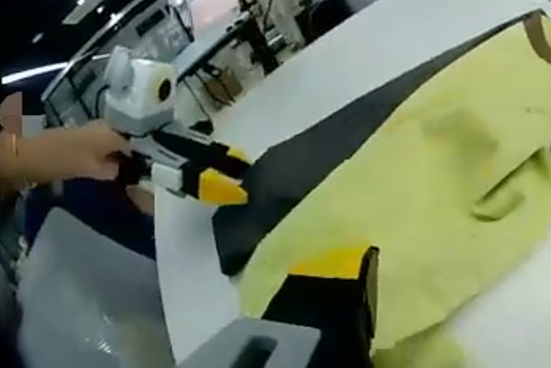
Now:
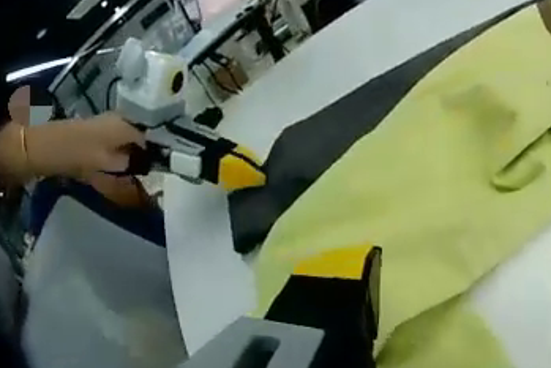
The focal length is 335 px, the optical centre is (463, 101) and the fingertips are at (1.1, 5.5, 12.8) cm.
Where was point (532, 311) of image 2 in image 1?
[512, 341]
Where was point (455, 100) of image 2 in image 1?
[436, 125]
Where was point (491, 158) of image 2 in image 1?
[472, 186]
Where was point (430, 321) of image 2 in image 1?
[411, 346]
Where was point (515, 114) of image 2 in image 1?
[496, 142]
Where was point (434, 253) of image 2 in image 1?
[414, 281]
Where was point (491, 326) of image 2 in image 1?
[470, 354]
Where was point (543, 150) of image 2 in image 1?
[525, 179]
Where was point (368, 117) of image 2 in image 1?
[351, 140]
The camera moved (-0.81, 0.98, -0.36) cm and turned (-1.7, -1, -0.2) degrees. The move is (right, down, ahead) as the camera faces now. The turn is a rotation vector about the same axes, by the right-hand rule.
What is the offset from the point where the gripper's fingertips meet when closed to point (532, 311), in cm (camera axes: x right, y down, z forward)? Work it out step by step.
Match in image 1: (512, 341)
Lens distortion: too large to triangulate
Depth by eye ≈ 13.7 cm
Right of the camera ≈ 3.4 cm
Down from the camera ≈ 10.2 cm
Offset = (right, down, depth) − fingertips = (3.4, 10.2, 13.7) − (1.1, 5.5, 12.8) = (2.3, 4.7, 0.9) cm
Would the fingertips close on that exact spot? no
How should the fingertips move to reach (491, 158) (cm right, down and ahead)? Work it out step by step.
Match in image 1: (472, 186)
Lens distortion: small
With the camera's turn undone = (472, 186) rotated by (1.7, 1, 0.2) degrees = (477, 176)
Shift in y = 176 − 158 = 18 px
Pixels from centre = 176 − 101 = 75 px
Depth = (focal length × move down − pixels from centre × move ahead) ÷ shift = (335 × 0.98 − 75 × (-0.36)) ÷ 18 = (328.3 − (-27)) ÷ 18 = 355.3 ÷ 18 = 19.7 cm
Right of the camera = (x − centre x) × depth ÷ focal length = (491 − 463) × 19.7 ÷ 335 = 1.6 cm
Down from the camera = (y − centre y) × depth ÷ focal length = (158 − 101) × 19.7 ÷ 335 = 3.4 cm
Offset = (right, down, depth) − fingertips = (1.6, 3.4, 19.7) − (1.1, 5.5, 12.8) = (0.5, -2.1, 6.9) cm
Would the fingertips close on that exact spot? no
